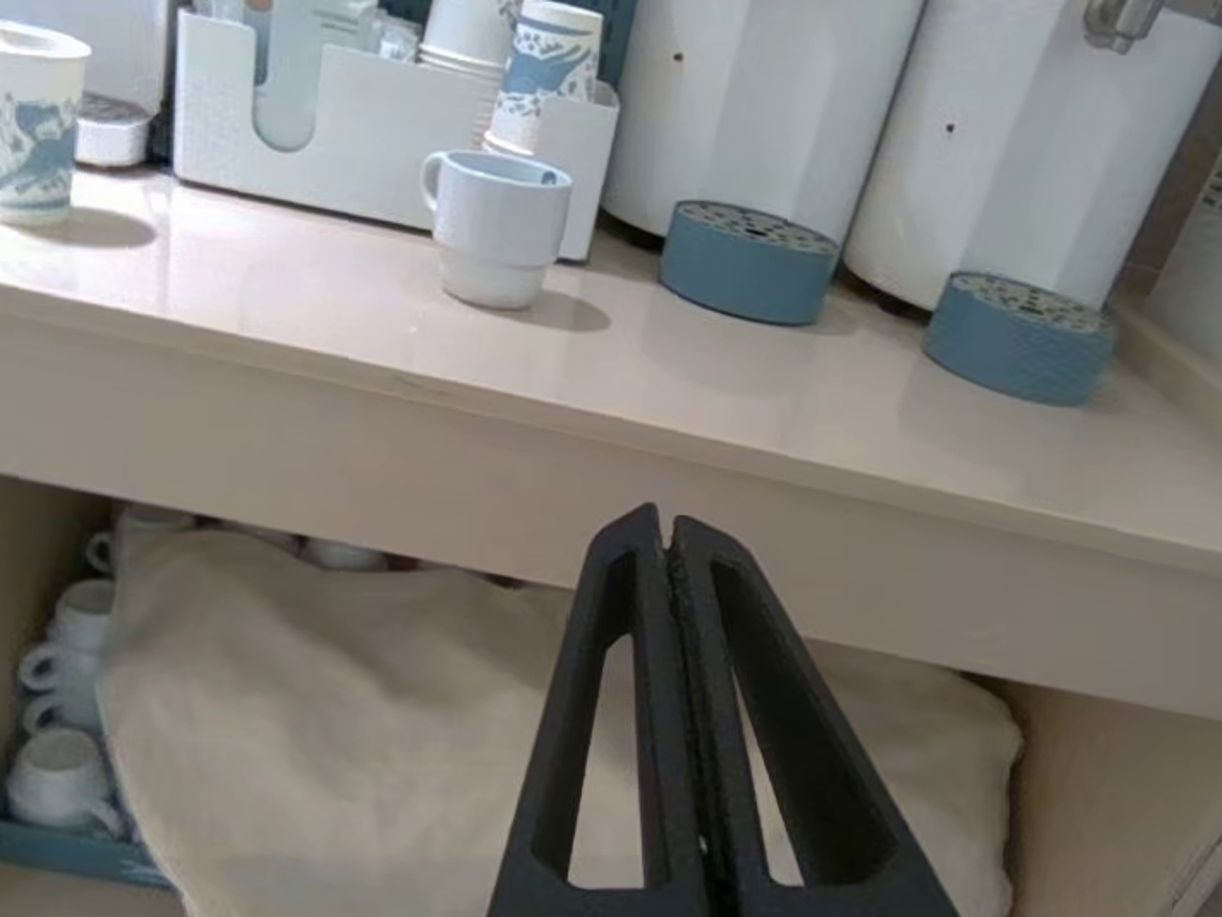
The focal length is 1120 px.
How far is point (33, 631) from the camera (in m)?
0.88
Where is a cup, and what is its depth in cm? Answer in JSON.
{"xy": [495, 194], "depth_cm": 61.1}
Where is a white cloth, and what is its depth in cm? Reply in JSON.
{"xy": [320, 692], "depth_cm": 82.8}
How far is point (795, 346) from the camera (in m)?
0.73
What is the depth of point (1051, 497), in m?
0.59
